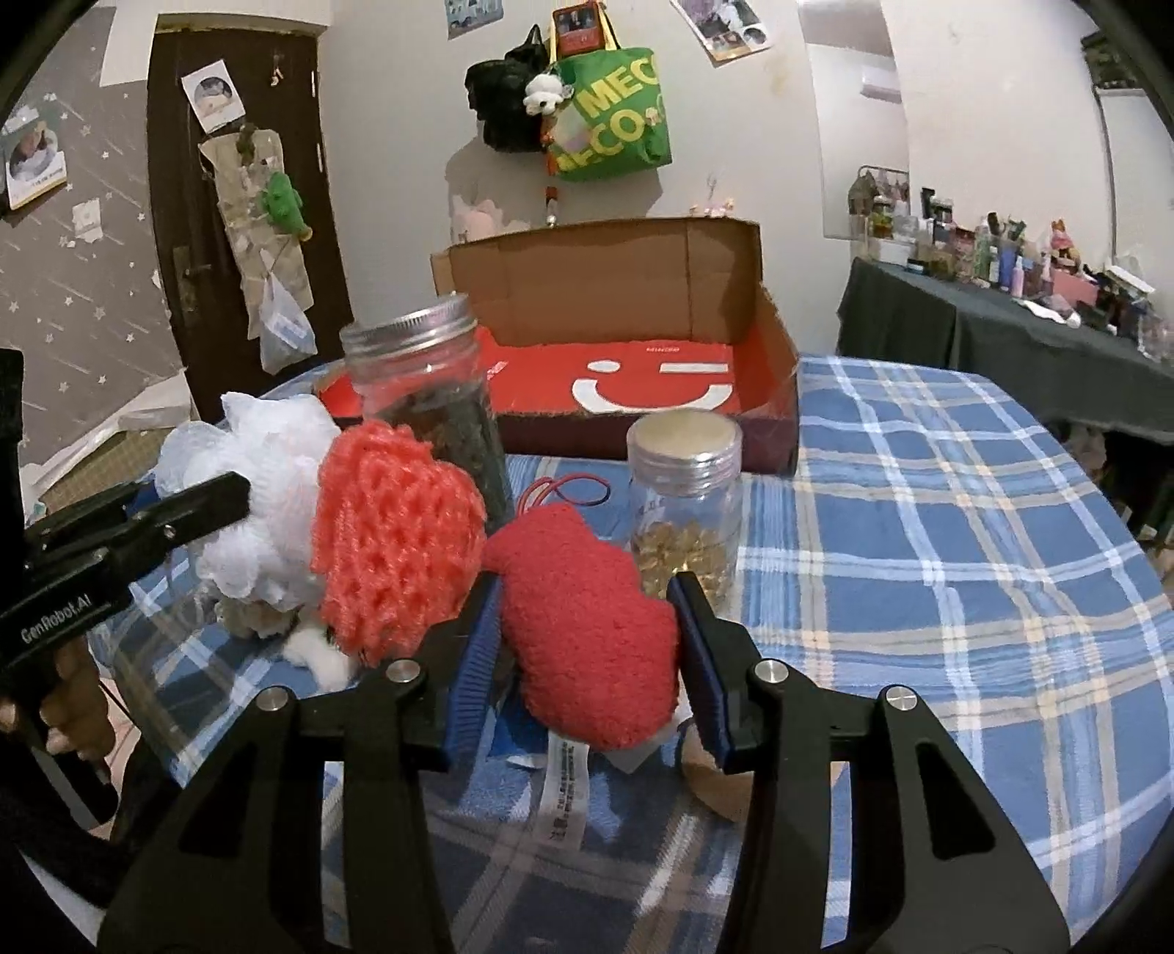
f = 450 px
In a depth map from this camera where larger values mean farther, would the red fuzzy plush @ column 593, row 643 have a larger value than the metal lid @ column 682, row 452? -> no
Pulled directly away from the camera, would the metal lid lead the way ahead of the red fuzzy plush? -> yes
